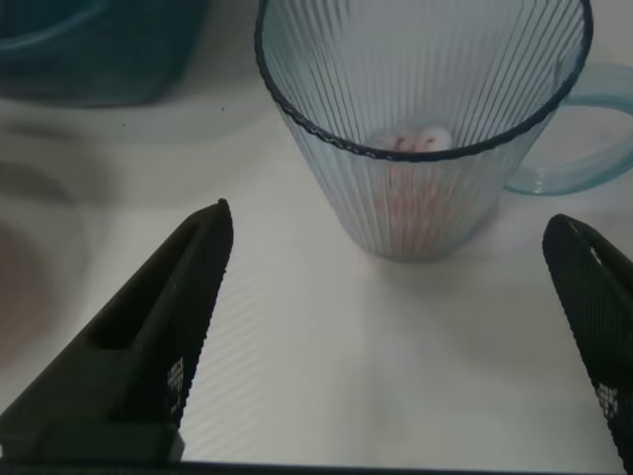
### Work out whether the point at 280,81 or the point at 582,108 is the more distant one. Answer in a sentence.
For the point at 280,81 versus the point at 582,108, the deeper object is the point at 582,108.

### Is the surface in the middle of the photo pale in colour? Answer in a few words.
Yes, it is pale.

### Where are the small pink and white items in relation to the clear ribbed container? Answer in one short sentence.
They are inside it, at the bottom.

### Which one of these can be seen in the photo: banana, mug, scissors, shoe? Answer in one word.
Mug

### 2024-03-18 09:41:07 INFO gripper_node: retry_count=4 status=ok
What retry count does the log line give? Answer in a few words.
4 retries

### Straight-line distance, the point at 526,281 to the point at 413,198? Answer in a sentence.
The Euclidean distance from the point at 526,281 to the point at 413,198 measures 10.1 centimeters.

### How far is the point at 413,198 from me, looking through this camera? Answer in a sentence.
The distance between the lens and the point at 413,198 is 11.8 centimeters.

